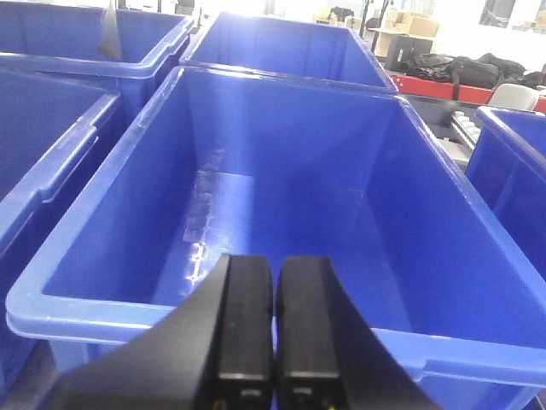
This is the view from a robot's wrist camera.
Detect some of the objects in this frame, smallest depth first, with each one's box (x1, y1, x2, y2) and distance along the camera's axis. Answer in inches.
1. blue plastic bin: [0, 69, 126, 397], 21.1 in
2. blue plastic bin: [467, 108, 546, 278], 21.7 in
3. blue plastic bin: [7, 67, 546, 410], 26.7 in
4. blue plastic bin: [0, 2, 194, 122], 31.9 in
5. blue plastic bin: [180, 12, 398, 94], 40.0 in
6. white chair: [488, 84, 539, 111], 86.8 in

